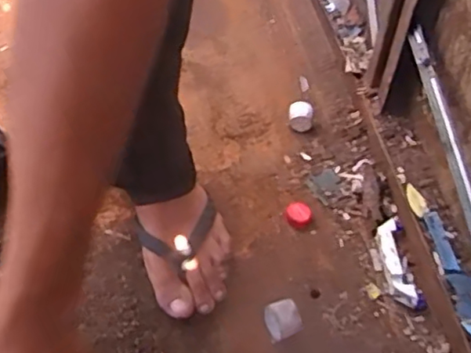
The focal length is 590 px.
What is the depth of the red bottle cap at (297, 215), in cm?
69.7
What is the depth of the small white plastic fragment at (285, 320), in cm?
58.1
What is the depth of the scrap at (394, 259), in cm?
62.5
